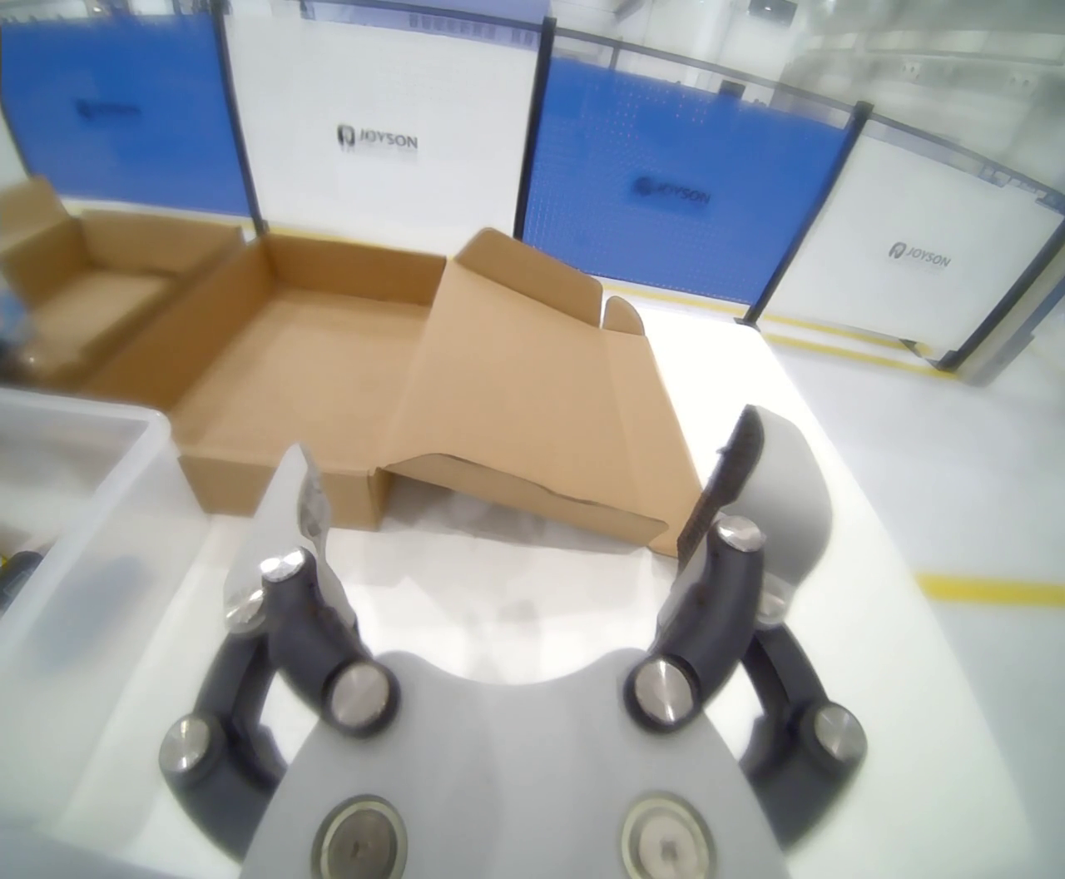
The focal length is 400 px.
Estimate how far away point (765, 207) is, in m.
2.066
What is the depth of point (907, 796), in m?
0.213
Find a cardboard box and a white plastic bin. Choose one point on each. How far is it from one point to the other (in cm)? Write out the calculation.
Cardboard box: pixel (478, 374), depth ~ 34.2 cm
White plastic bin: pixel (116, 590), depth ~ 18.6 cm
Offset in the image plane ~ 20.6 cm
Depth offset = 34.2 - 18.6 = 15.6 cm
Total distance = sqrt(offset in the image plane**2 + depth offset**2) = sqrt(20.6**2 + 15.6**2) = 25.8 cm
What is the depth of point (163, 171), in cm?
211.2
